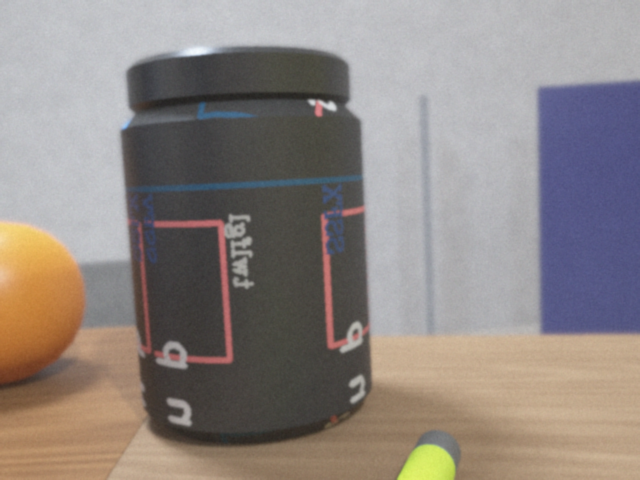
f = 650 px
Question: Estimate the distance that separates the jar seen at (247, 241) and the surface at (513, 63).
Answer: 4.02 m

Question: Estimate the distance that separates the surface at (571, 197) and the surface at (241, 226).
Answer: 2.83 m

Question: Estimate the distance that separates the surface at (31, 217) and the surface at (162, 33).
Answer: 1.15 m

